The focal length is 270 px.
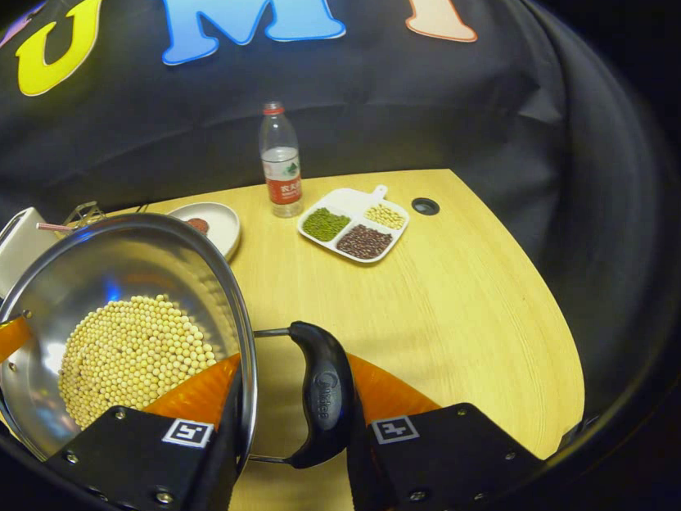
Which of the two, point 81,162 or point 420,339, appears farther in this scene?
point 81,162

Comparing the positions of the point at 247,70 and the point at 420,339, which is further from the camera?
the point at 247,70

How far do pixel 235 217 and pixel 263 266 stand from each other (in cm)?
12.0

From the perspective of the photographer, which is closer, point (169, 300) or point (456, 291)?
point (169, 300)

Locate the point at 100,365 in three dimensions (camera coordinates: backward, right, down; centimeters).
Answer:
(-12.4, -18.3, 10.6)

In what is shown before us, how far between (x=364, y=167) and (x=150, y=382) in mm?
570

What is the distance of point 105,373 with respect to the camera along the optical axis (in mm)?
120

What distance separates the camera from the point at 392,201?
1.612 feet

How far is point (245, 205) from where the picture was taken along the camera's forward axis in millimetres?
494

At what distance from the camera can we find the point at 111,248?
6.23 inches

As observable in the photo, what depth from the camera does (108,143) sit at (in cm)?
34.6

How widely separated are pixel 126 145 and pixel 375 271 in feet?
1.885

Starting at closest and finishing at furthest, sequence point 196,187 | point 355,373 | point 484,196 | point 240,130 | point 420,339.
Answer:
point 355,373
point 420,339
point 240,130
point 196,187
point 484,196

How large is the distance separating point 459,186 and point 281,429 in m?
0.591

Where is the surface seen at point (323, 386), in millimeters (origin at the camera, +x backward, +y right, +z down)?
(-93, -4, 60)

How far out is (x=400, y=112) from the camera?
45.5 centimetres

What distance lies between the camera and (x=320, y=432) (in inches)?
2.98

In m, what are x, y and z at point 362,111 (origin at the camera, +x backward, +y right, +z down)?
(-0.447, 0.058, -0.317)

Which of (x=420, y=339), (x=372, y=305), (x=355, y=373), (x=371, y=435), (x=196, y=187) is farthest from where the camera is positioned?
(x=196, y=187)

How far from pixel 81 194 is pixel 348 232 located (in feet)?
2.185

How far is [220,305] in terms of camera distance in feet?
0.476

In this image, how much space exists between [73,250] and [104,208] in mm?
511

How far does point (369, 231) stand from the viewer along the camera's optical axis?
41.3 centimetres
